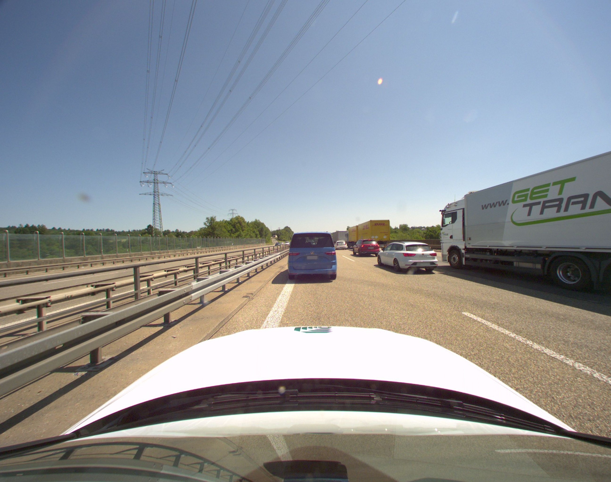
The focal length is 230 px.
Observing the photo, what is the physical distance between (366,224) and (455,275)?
2195 centimetres

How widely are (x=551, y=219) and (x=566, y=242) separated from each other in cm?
79

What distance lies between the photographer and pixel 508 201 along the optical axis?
8508 millimetres

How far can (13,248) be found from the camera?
18477 mm

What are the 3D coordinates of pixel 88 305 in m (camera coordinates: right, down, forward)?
(-6.16, 1.81, 6.37)

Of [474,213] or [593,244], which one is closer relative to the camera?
[593,244]

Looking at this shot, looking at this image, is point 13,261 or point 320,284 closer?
point 320,284

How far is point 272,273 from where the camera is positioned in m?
10.4

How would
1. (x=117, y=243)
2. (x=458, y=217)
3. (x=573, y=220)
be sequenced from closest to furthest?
(x=573, y=220) → (x=458, y=217) → (x=117, y=243)

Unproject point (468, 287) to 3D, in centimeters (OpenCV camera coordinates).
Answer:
(494, 147, 710)

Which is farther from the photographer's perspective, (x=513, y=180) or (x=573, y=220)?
(x=513, y=180)

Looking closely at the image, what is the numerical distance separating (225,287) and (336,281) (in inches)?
150

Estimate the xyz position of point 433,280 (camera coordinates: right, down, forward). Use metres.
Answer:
(4.50, 1.47, 8.31)

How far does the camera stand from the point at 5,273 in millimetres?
17870

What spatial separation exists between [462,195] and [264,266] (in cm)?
1044

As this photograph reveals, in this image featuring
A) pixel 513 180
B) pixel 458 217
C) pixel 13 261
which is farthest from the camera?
pixel 13 261

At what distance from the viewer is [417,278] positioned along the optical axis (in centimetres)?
890

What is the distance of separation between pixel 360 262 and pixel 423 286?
8526 mm

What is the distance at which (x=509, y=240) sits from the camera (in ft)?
28.1

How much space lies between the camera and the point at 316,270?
8312mm

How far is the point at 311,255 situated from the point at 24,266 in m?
26.1

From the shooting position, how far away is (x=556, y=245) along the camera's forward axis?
22.6 ft

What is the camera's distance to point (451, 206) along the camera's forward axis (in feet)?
40.0
